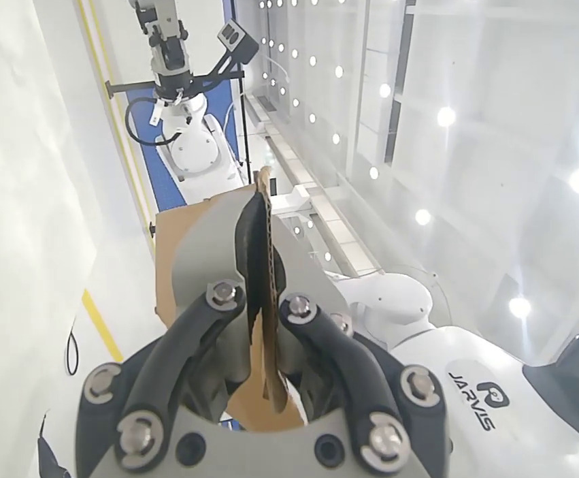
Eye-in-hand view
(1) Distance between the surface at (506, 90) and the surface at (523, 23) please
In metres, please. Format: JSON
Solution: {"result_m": 0.7}
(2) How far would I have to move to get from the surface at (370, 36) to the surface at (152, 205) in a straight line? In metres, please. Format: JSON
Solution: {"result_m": 4.7}
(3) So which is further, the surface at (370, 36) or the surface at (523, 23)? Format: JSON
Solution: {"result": "surface at (370, 36)"}
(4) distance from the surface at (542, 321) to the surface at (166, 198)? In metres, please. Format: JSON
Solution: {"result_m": 4.6}
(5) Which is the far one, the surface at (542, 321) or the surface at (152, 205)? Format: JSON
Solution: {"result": "surface at (542, 321)"}
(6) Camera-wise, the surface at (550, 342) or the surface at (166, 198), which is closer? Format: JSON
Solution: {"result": "surface at (166, 198)"}
